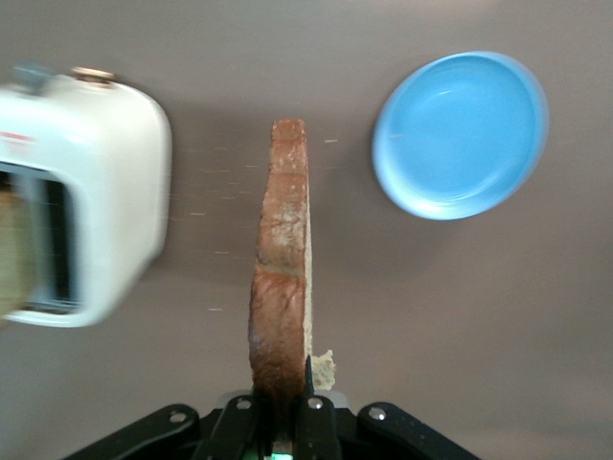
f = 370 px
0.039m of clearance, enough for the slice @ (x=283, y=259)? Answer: Yep
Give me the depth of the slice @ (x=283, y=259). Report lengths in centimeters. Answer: Roughly 12.4cm
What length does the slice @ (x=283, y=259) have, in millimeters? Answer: Roughly 109mm
